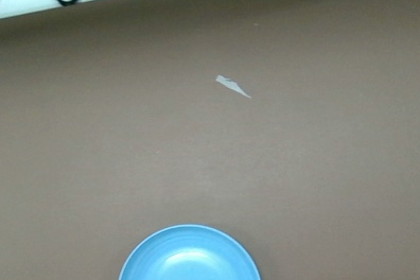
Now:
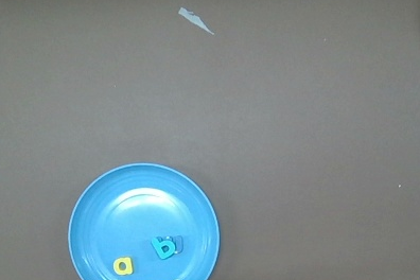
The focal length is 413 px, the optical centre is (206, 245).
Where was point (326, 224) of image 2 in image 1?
[370, 276]
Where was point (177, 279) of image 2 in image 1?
out of view
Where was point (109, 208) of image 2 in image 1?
[155, 267]
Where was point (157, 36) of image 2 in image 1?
[196, 103]
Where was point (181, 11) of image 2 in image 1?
[219, 78]
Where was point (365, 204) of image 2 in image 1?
[411, 254]
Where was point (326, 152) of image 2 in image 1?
[367, 204]
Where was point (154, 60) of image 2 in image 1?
[194, 126]
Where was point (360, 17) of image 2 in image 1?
[394, 71]
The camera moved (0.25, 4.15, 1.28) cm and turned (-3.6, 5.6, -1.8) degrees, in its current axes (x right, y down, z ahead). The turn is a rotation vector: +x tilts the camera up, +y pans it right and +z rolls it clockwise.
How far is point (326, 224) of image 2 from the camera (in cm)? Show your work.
In image 1: (370, 276)
Lens distortion: small
Without the rotation = (370, 276) rotated by (3.6, -5.6, 1.8) degrees = (324, 254)
Disparity in y = 254 - 224 = 30 px
Pixels from centre = 254 - 245 = 9 px
Depth = (focal length * move down - pixels from centre * move ahead) / disparity = (413 * 4.15 - 9 * 1.28) / 30 = (1713.95 - 11.52) / 30 = 1702.43 / 30 = 56.7 cm
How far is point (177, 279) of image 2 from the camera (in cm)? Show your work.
In image 1: out of view, so can't triangulate
Depth by eye ~ 56.1 cm
